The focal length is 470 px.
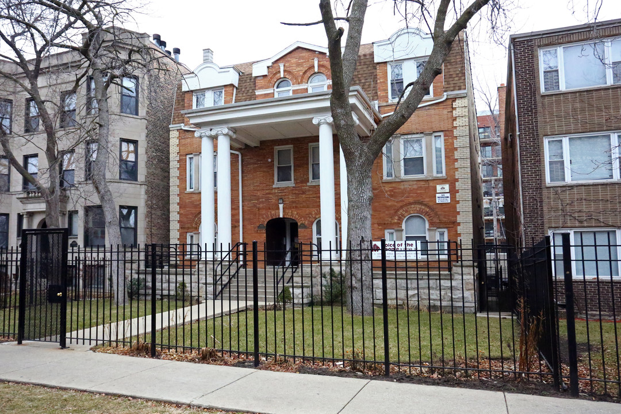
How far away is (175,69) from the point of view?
25.4m

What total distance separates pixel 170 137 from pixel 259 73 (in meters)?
5.04

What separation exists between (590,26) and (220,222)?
13064 millimetres

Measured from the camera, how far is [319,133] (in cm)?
1557

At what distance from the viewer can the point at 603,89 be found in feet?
47.2

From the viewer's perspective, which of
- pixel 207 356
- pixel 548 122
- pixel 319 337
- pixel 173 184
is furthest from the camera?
pixel 173 184

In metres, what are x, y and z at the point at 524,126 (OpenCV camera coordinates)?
(6.89, -2.60, 15.09)

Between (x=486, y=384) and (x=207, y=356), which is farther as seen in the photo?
(x=207, y=356)

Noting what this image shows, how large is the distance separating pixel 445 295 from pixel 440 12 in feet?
24.5

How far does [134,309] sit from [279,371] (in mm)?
7742

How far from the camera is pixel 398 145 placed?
58.9 feet

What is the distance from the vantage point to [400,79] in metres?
18.4

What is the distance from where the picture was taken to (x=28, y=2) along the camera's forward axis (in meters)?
14.4

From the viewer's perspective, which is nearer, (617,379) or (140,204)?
(617,379)

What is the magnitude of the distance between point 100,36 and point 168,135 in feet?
26.3

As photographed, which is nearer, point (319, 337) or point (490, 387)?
point (490, 387)

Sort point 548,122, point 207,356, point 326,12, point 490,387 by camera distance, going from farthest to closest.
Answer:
point 548,122
point 326,12
point 207,356
point 490,387

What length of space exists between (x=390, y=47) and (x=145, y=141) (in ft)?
38.7

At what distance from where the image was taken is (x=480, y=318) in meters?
11.9

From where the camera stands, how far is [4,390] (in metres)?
6.04

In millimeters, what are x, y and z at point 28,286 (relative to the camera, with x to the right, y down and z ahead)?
(-5774, 1630, 9586)

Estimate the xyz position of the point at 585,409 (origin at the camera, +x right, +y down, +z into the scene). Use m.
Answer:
(2.93, 2.15, 4.99)

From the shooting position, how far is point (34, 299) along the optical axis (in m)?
8.88
